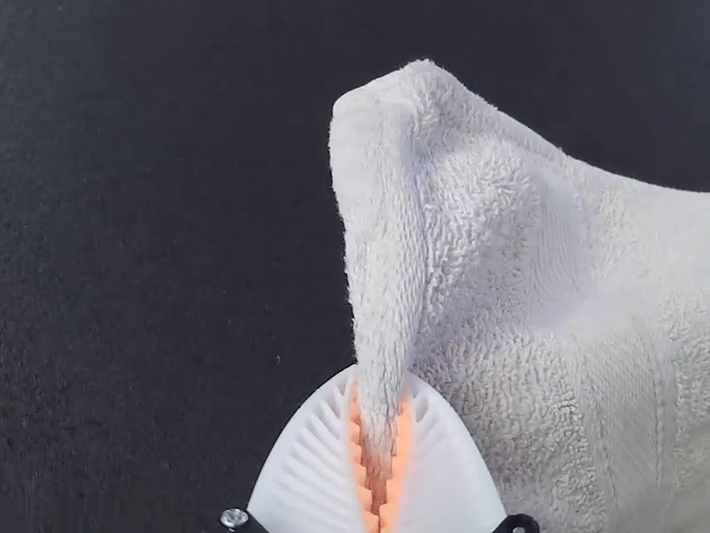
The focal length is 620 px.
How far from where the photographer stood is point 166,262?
8.36 inches

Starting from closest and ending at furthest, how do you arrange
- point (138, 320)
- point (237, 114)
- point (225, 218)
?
point (138, 320) < point (225, 218) < point (237, 114)

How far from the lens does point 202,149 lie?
0.776 ft

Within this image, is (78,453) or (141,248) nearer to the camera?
(78,453)

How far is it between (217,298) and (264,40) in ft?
0.445

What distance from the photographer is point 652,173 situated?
0.266m

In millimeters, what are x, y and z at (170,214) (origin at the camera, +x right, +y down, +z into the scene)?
(-81, -24, 221)

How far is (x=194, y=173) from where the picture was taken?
0.231 m

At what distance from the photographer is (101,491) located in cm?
17.2

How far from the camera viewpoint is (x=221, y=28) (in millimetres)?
272

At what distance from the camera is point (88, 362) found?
19.1 centimetres

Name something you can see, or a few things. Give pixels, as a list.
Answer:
- towel [477, 212]

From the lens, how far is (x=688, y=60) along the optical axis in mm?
320

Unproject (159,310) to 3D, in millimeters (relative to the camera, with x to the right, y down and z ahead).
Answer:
(-79, 12, 204)

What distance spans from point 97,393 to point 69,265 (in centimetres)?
5.3

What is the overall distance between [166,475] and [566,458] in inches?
4.86

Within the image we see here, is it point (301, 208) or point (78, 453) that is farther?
point (301, 208)

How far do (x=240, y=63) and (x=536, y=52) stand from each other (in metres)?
0.151
